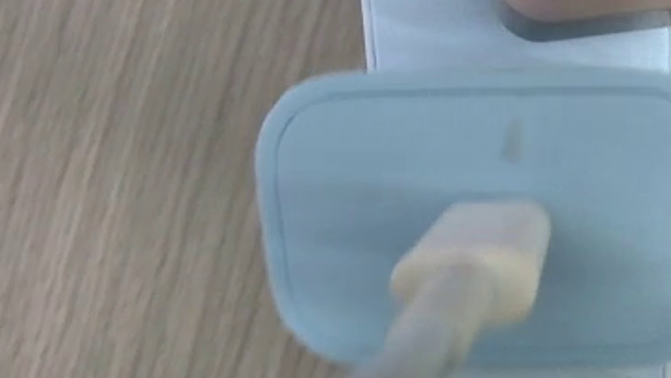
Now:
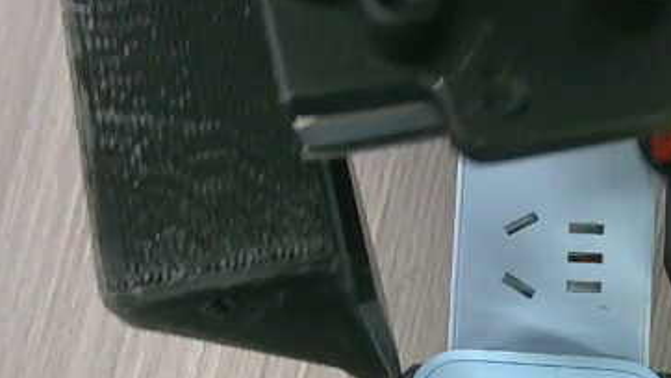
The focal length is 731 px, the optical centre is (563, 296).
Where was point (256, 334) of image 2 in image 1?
moved
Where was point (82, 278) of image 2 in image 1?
out of view
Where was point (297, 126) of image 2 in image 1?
out of view
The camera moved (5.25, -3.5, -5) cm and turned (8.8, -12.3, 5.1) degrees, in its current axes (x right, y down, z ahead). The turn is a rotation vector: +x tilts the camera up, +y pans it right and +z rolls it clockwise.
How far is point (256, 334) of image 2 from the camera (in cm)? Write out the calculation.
In image 1: it moved, so can't triangulate
Depth ≈ 8.5 cm
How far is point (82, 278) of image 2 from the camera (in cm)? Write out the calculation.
In image 1: out of view, so can't triangulate
Depth ≈ 24.8 cm
